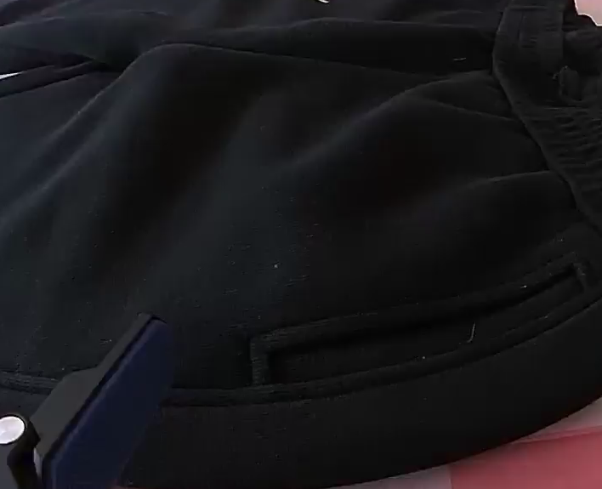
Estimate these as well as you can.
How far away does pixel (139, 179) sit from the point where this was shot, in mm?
245
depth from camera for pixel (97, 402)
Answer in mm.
84
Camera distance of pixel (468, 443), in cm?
14.9
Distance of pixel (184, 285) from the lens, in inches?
7.9
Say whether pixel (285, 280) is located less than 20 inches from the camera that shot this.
Yes.
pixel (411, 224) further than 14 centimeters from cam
Yes.
